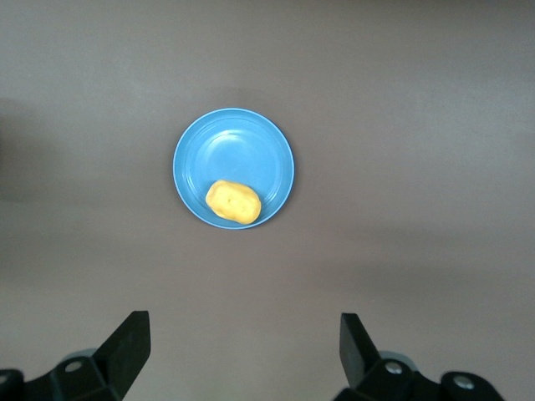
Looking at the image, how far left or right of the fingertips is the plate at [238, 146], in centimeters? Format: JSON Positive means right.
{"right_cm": -3.7}
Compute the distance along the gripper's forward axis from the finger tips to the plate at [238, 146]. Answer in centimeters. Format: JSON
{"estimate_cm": 39.5}
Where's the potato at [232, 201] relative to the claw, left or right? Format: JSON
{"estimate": "left"}
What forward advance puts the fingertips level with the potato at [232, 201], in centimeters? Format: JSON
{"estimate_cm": 34.8}
